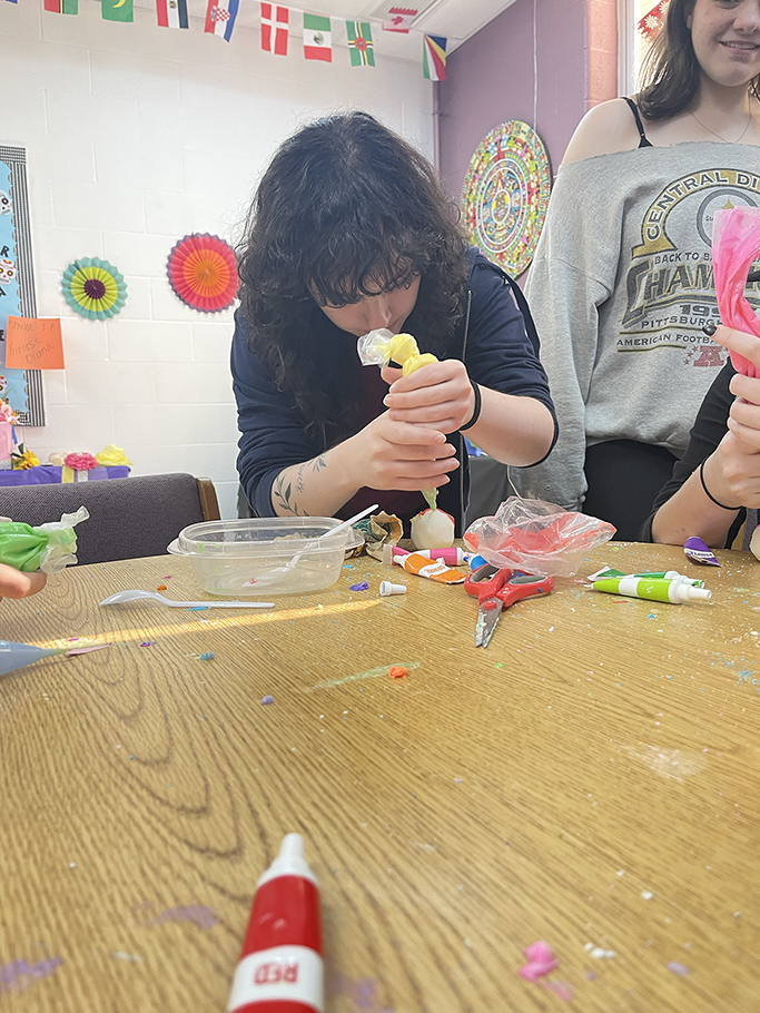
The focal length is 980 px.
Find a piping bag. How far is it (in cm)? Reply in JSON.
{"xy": [401, 354], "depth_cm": 96.8}
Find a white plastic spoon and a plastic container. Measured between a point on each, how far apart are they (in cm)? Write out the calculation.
White plastic spoon: at (180, 605), depth ≈ 84.5 cm
Plastic container: at (265, 554), depth ≈ 88.7 cm
Gap in the image plane ≈ 8.0 cm
Depth gap = 88.7 - 84.5 = 4.2 cm
Total distance = √(gap in the image plane² + depth gap²) = √(8.0² + 4.2²) = 9.0 cm
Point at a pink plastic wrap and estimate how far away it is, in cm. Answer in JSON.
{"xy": [536, 537], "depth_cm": 91.3}
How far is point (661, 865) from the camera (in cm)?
47.8
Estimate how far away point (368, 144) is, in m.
1.065
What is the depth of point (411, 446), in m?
0.966
